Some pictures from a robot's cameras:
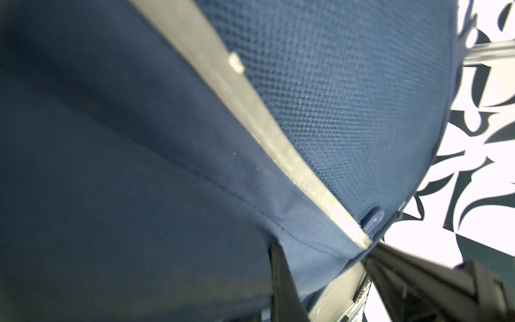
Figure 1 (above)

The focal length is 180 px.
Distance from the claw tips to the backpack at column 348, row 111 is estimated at 78 millimetres.
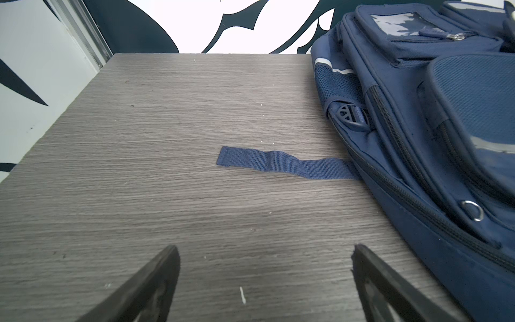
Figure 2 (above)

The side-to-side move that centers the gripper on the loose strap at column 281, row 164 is 23 millimetres right.
